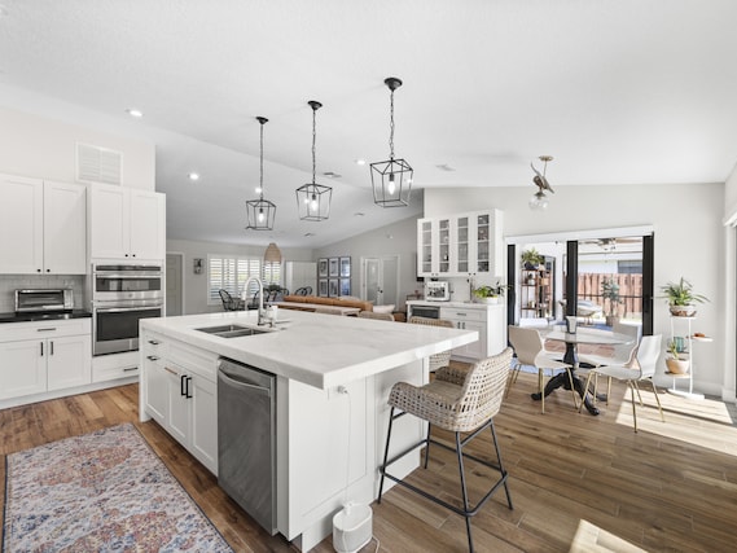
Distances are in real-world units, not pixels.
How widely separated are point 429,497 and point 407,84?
2600 millimetres

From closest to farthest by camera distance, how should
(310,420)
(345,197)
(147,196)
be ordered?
(310,420), (147,196), (345,197)

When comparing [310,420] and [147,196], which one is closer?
[310,420]

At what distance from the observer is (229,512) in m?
1.99

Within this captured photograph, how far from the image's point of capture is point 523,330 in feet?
12.2

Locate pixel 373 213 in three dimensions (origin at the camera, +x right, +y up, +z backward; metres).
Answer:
(0.11, 1.60, -9.52)

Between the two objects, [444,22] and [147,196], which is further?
[147,196]

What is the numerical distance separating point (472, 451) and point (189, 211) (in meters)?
7.25

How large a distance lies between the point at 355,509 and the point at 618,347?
11.3 feet

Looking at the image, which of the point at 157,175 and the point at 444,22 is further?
the point at 157,175

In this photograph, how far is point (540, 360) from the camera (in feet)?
12.4

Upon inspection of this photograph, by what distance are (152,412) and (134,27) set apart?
2.69 m

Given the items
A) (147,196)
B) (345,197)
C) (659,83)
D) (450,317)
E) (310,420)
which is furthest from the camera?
(345,197)

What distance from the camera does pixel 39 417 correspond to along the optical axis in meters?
3.18

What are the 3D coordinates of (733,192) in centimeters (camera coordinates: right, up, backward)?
(345, 80, -373)

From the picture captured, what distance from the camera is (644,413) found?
11.9 ft

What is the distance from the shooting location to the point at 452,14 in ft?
6.38

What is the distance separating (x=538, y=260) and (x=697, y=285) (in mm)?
1829

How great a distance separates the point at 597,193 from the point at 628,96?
2727mm

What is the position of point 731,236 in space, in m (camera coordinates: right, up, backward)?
(3.74, 0.41, -4.07)

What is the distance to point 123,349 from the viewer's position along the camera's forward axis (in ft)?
13.3

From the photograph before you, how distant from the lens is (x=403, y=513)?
2041mm

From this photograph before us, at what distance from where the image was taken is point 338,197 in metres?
7.98
